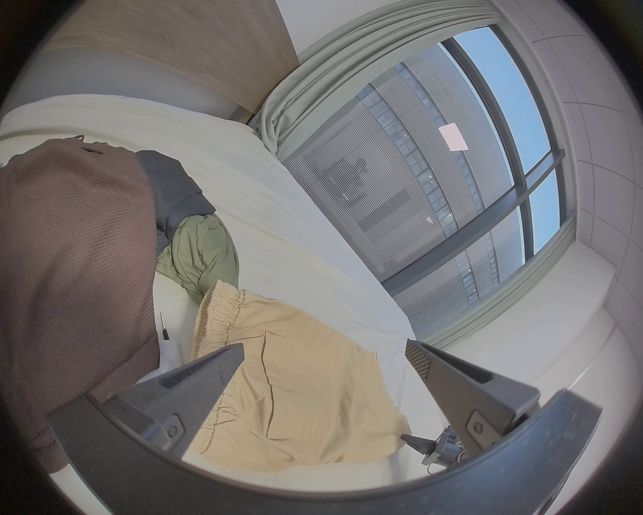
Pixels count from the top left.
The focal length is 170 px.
| point (331,189) camera range | 115.2 cm. |
| point (202,282) camera range | 18.1 cm. |
| point (469,285) camera range | 136.0 cm. |
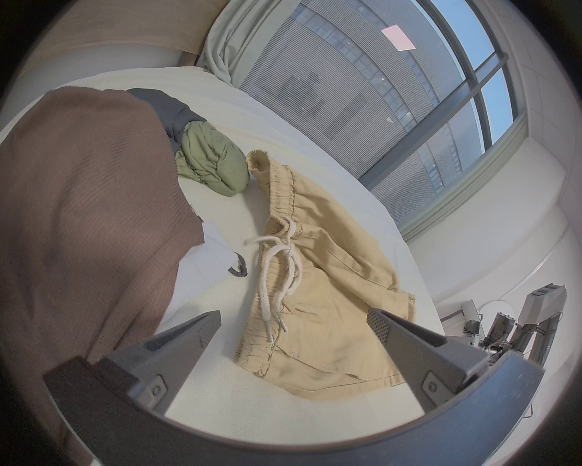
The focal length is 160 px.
| point (317,102) camera range | 91.3 cm. |
| point (165,234) camera range | 9.7 cm. |
| point (285,150) camera range | 45.0 cm. |
